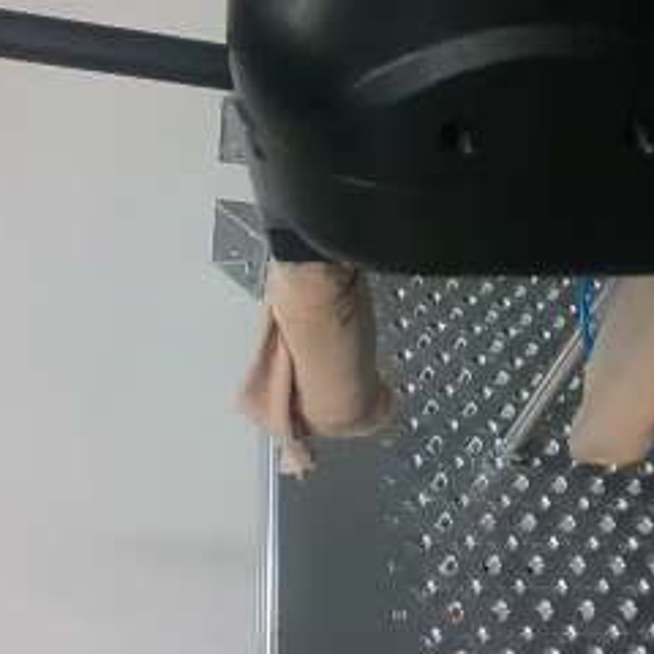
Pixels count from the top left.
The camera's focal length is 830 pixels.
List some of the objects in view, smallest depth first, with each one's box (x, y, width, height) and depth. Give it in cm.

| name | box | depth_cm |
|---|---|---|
| metal rod | [256, 433, 25, 221] | 33.9 |
| metal rod | [501, 281, 115, 180] | 35.3 |

